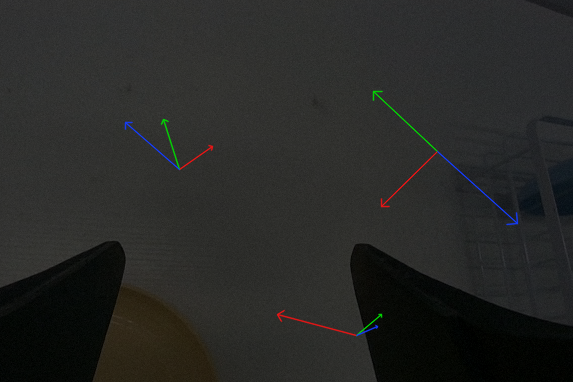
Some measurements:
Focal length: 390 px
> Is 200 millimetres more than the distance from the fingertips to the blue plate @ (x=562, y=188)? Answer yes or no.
no
